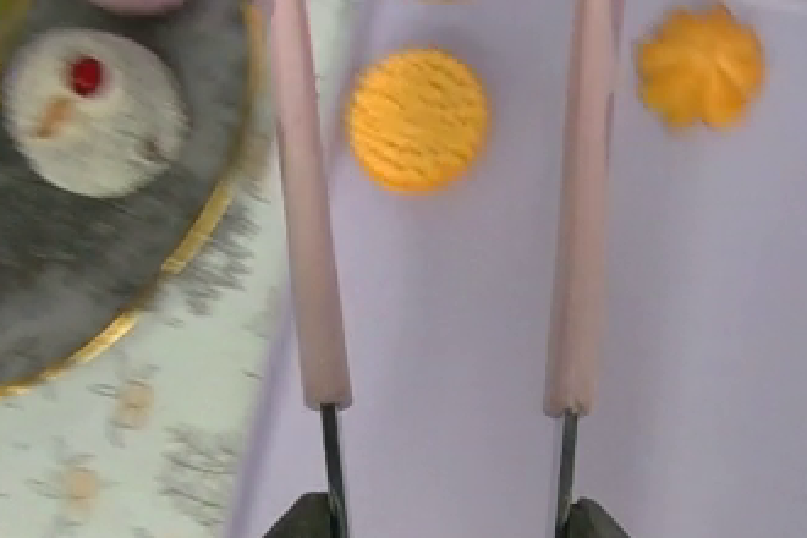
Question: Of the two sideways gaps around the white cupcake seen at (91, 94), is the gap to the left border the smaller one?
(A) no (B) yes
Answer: (B) yes

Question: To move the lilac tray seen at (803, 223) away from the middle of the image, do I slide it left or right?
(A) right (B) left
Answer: (A) right

